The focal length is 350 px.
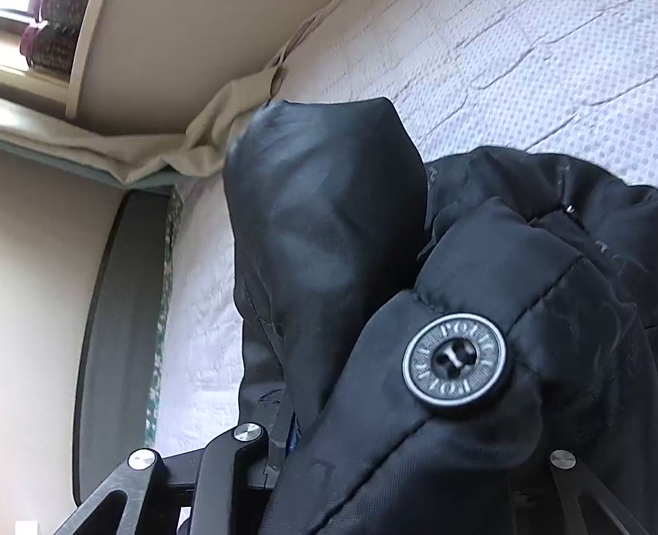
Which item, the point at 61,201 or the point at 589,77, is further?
the point at 61,201

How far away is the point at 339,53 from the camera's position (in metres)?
0.491

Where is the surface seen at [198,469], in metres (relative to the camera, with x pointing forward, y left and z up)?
(0.066, 0.029, -0.044)

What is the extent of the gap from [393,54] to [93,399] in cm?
109.9

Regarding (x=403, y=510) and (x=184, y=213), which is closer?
(x=403, y=510)

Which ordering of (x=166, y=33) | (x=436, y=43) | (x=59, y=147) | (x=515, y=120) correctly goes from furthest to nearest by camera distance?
(x=59, y=147)
(x=166, y=33)
(x=436, y=43)
(x=515, y=120)

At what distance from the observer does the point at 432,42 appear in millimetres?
309

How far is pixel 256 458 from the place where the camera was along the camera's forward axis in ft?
0.243

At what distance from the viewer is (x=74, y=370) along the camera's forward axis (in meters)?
0.832

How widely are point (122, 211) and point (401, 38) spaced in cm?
108.6

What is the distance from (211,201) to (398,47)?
1.927 feet

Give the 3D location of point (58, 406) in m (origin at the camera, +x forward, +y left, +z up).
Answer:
(0.761, 0.802, -0.398)

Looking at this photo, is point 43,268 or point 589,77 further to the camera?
point 43,268

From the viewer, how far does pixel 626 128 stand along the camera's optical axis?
13.6 centimetres

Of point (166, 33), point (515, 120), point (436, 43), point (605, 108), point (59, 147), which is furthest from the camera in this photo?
point (59, 147)

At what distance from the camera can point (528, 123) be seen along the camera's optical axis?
19.7 cm

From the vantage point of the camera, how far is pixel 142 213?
1.125m

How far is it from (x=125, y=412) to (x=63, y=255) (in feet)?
1.757

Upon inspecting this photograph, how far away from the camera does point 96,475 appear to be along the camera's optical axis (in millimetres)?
730

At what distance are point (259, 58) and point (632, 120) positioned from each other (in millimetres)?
827

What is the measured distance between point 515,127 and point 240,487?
249 mm

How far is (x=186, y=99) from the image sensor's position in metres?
0.841

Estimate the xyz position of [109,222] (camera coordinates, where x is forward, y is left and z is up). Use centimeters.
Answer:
(105.0, 75.6, 15.8)
